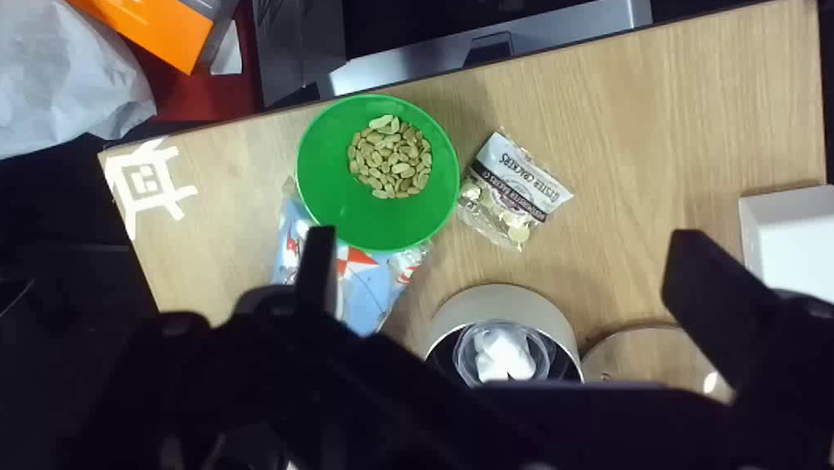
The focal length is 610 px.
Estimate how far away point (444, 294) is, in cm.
66.7
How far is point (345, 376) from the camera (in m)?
0.090
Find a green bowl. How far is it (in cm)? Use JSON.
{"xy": [383, 225], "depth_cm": 61.3}
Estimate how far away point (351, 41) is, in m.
1.380
